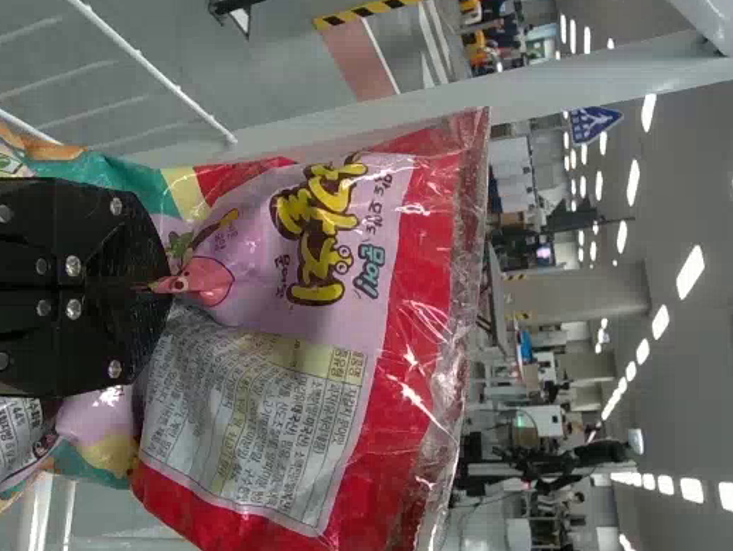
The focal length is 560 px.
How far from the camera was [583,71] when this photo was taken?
0.21 meters

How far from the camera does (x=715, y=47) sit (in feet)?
0.63

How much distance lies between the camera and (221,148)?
0.26 metres

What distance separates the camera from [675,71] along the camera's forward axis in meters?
0.20

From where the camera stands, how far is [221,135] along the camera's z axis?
255 millimetres

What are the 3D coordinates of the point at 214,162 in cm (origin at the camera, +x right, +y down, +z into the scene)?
(-7.1, -5.3, 25.8)

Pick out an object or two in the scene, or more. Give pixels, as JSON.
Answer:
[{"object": "Jagalchi snack", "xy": [365, 231]}]

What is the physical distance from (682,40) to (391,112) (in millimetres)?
109

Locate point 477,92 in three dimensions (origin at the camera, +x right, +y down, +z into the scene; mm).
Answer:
(44, -73, 224)

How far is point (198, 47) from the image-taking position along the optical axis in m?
2.19

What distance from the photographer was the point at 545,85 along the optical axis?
216 mm

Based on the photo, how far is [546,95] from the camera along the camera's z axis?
217 millimetres
